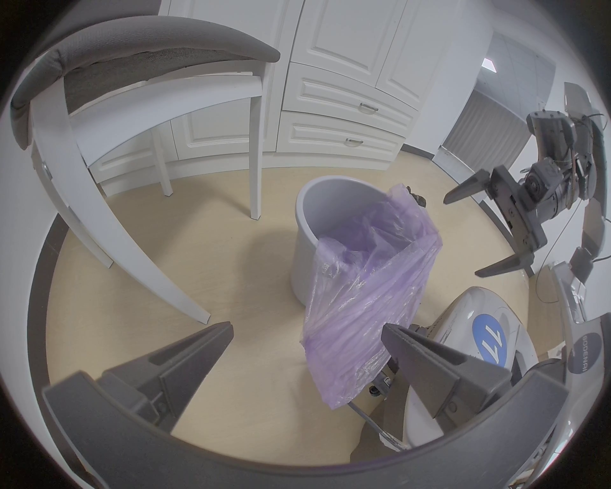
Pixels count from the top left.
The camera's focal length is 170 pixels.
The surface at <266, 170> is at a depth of 27.6 inches.
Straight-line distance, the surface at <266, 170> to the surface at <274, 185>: 4.9 inches.
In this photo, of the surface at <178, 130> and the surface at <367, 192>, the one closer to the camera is the surface at <367, 192>.
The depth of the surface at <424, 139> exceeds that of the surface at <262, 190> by 37.4 inches.
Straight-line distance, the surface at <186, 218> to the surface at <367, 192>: 20.9 inches.
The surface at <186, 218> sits 18.1 inches from the camera.
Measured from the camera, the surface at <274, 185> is 25.4 inches away.
